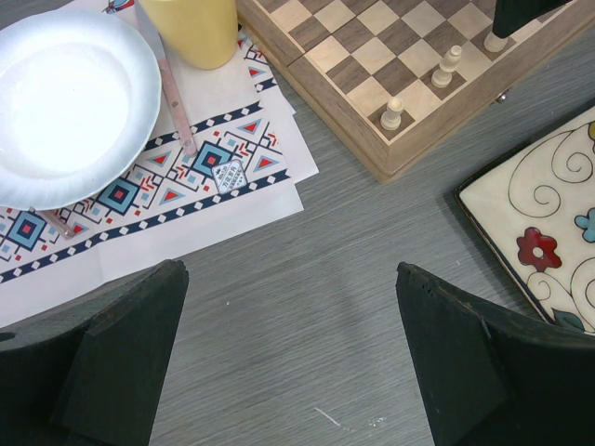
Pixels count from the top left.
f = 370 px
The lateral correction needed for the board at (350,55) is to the right.
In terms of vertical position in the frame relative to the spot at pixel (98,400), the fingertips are further up.
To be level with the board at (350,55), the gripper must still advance 257 millimetres.
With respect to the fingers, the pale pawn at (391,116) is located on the right.
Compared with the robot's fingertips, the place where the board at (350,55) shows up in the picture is higher.
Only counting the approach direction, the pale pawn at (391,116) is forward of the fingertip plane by 182 millimetres.
